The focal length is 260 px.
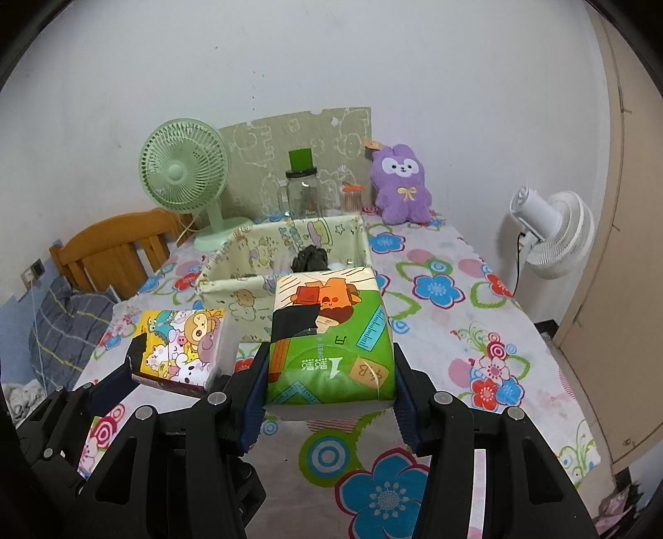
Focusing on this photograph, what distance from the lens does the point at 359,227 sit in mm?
336

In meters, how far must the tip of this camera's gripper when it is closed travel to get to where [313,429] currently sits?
0.127

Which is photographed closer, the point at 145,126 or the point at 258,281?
the point at 258,281

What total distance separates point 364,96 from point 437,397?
679 millimetres

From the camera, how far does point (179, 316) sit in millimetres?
133

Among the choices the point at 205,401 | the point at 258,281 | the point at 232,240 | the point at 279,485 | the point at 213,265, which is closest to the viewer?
the point at 205,401

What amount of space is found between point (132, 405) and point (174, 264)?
0.381 metres

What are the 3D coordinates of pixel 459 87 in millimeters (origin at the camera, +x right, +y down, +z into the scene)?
(353, -534, 473)

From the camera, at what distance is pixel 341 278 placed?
0.127 metres

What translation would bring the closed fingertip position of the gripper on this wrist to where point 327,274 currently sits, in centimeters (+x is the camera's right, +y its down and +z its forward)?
(-0.2, -4.1, 0.0)

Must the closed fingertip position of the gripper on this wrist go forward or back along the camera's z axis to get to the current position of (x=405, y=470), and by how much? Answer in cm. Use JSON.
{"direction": "forward", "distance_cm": 3.5}

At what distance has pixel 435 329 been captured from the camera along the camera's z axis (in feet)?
0.961

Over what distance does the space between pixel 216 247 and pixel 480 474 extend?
0.626 meters

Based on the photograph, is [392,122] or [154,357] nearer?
[154,357]

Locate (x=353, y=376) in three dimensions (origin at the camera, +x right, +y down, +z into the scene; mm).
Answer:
(9, 35, 91)

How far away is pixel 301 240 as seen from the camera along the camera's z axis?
37.7 cm

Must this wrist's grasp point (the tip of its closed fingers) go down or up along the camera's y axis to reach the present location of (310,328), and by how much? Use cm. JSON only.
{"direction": "up", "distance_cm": 1.8}

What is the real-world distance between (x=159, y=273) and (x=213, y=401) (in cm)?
56.8

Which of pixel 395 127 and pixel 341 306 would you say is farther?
pixel 395 127

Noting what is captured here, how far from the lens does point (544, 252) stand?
523mm

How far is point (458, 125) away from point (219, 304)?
721mm

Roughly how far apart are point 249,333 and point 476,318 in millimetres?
288

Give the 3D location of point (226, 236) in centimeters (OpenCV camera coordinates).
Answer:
(-24.6, -11.2, 56.7)

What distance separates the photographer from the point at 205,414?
6.5cm

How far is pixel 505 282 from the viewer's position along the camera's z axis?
0.833 meters

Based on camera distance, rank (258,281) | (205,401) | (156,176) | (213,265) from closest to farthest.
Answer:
(205,401)
(258,281)
(213,265)
(156,176)

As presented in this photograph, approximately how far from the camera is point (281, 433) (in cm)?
20.6
